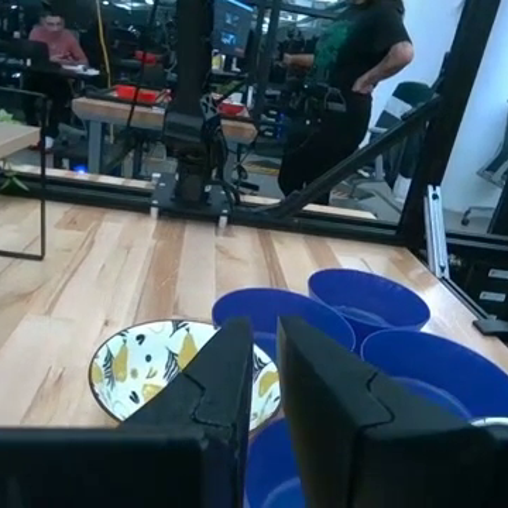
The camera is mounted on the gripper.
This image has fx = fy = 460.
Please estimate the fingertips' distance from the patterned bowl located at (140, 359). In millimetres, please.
That's about 231 millimetres.

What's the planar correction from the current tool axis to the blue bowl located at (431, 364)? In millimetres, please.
It's 173 millimetres right and 174 millimetres down.

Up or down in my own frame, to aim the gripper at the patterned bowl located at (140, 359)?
Go down.

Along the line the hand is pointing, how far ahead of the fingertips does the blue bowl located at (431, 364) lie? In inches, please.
Estimated 10.1 inches.

